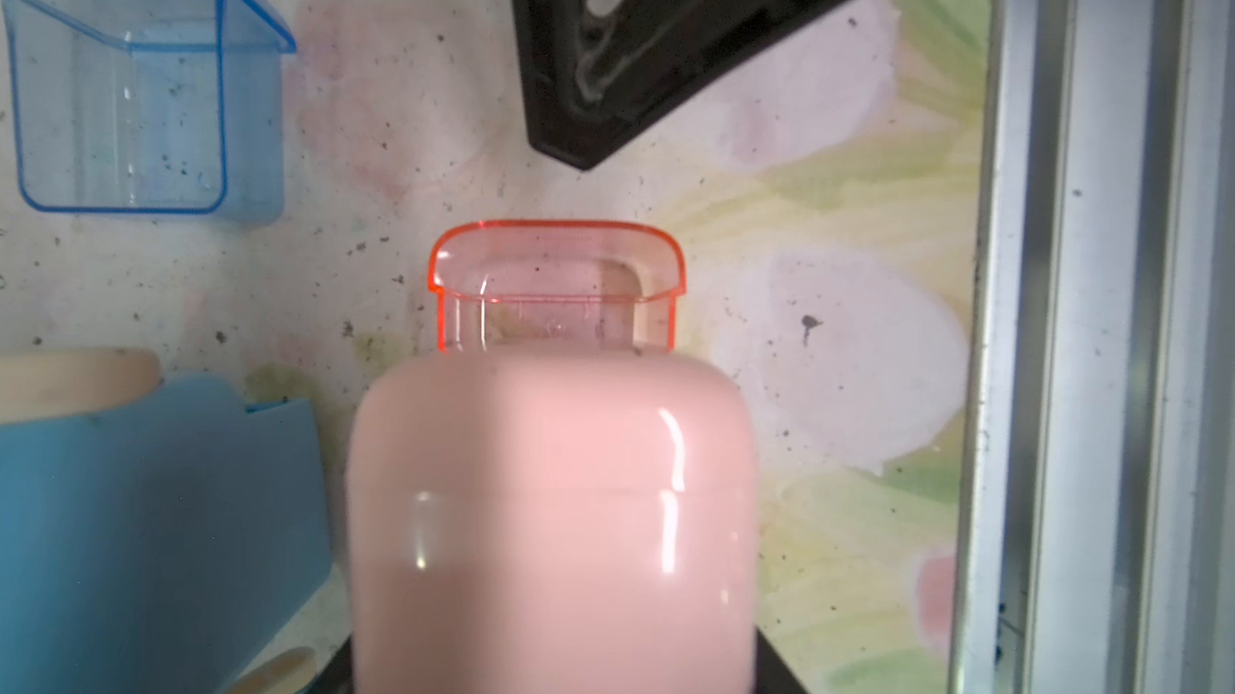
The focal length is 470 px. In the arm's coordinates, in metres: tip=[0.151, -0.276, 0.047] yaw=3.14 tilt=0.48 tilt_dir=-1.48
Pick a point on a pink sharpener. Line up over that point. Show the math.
Pink sharpener: pixel (551, 548)
Spot straight below the gripper: (562, 527)
Gap right in the image ≈ 0.002 m
Gap up in the image ≈ 0.027 m, after correcting for the viewing angle (in raw pixels, the point is below the landing spot)
Image right, in the arm's axes = (cos(yaw), sin(yaw)) = (cos(3.14), sin(3.14)) = (-1.000, 0.002)
Image up, in the arm's axes = (-sin(yaw), cos(yaw)) = (-0.002, -1.000)
Move = gap right · image right + gap up · image up = 0.002 · (-1.000, 0.002) + 0.027 · (-0.002, -1.000) = (-0.002, -0.027) m
New position = tip + move = (0.151, -0.276) + (-0.002, -0.027) = (0.149, -0.303) m
Length of the move = √((-0.002)² + (-0.027)²) = 0.027 m
Lined up to begin with (within 0.02 m)? 0.027 ≥ 0.02, so no
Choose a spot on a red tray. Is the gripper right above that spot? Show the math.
Red tray: pixel (554, 284)
Spot straight below the gripper: (562, 527)
Gap right in the image ≈ -0.001 m
Gap up in the image ≈ 0.064 m
Image right, in the arm's axes = (cos(yaw), sin(yaw)) = (cos(3.14), sin(3.14)) = (-1.000, 0.002)
Image up, in the arm's axes = (-sin(yaw), cos(yaw)) = (-0.002, -1.000)
Move = gap right · image right + gap up · image up = -0.001 · (-1.000, 0.002) + 0.064 · (-0.002, -1.000) = (0.001, -0.064) m
New position = tip + move = (0.151, -0.276) + (0.001, -0.064) = (0.152, -0.340) m
Length of the move = √(0.001² + (-0.064)²) = 0.064 m
Lined up (within 0.02 m)? 0.064 ≥ 0.02, so no
